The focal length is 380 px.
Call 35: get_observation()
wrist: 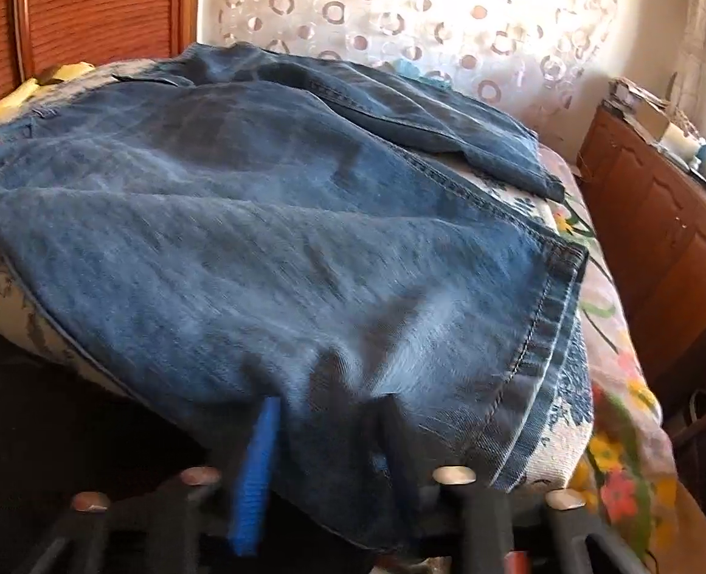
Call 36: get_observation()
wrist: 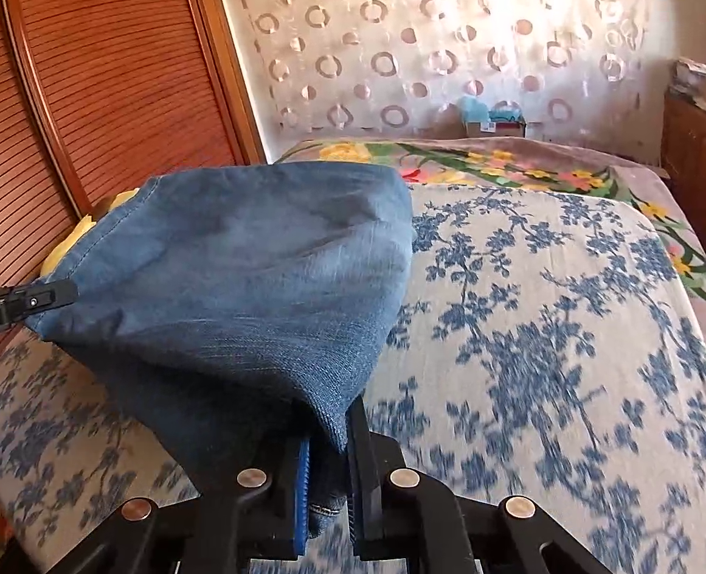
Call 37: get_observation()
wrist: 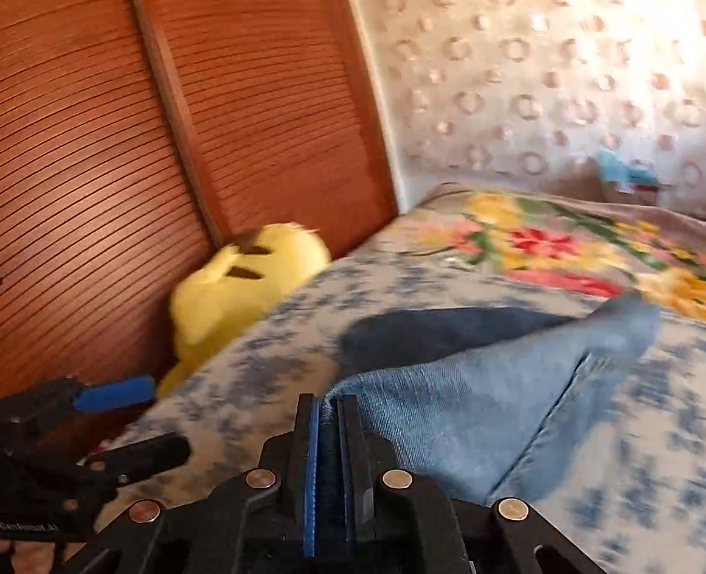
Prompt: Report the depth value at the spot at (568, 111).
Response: 59.2 inches

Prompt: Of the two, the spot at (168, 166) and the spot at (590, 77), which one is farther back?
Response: The spot at (590, 77)

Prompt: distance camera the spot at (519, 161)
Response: 71.0 inches

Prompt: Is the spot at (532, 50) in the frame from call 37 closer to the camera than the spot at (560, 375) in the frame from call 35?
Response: No

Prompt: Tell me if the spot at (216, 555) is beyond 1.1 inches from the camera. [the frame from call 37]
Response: Yes

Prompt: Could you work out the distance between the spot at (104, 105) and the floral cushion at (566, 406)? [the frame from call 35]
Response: 16.6 inches

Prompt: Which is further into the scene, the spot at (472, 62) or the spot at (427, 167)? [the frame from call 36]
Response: The spot at (472, 62)

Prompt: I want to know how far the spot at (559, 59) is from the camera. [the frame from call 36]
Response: 55.7 inches

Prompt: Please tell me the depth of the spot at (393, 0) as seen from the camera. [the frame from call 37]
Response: 64.3 inches

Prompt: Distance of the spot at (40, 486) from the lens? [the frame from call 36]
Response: 7.0 inches

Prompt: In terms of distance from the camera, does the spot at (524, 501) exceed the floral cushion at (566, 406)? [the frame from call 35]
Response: No

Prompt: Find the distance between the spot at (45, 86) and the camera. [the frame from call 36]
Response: 23.0 inches

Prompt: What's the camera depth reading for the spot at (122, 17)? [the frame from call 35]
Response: 31.0 inches

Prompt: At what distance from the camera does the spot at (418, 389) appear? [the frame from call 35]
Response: 5.0 inches

